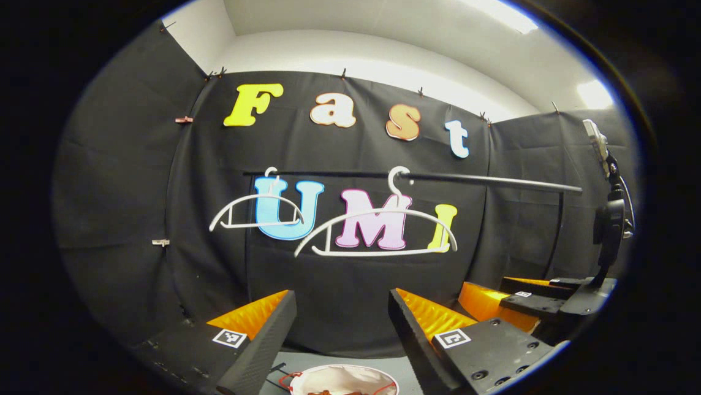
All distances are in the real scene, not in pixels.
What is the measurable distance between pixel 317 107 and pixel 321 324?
1.33 metres

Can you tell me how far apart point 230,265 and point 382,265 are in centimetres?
77.3

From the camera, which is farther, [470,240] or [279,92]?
[470,240]

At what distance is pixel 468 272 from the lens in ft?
3.42

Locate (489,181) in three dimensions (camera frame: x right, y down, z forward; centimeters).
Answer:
(26.7, -3.6, 30.5)

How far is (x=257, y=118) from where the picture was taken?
0.87 m

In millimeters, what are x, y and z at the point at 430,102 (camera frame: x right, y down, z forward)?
(525, -701, 1062)

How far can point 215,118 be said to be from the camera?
2.661 ft

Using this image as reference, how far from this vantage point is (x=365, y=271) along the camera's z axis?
0.88 metres

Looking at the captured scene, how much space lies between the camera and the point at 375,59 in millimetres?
1085

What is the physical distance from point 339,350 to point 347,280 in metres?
0.61

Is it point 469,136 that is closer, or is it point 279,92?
point 279,92

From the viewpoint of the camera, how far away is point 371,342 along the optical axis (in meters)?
0.86

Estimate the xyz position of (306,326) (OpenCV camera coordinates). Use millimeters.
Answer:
(-234, 808, 841)

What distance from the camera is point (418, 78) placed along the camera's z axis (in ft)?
3.63

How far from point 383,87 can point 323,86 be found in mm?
363

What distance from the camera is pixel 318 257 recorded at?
0.86m

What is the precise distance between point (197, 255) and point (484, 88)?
2624 millimetres

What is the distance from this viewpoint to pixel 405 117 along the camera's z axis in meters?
1.02

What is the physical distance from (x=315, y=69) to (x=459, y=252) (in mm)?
1574

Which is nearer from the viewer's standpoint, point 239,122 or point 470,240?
point 239,122
